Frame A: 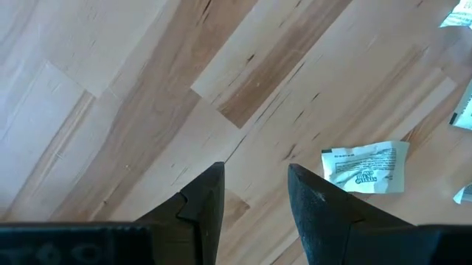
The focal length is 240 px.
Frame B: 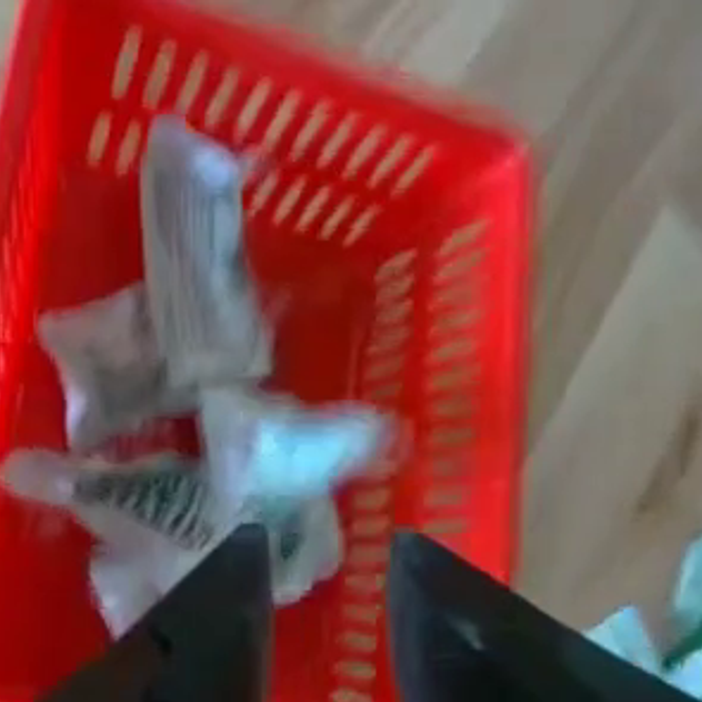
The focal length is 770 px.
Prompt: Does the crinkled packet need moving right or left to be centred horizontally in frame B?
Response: right

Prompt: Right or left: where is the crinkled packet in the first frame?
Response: right

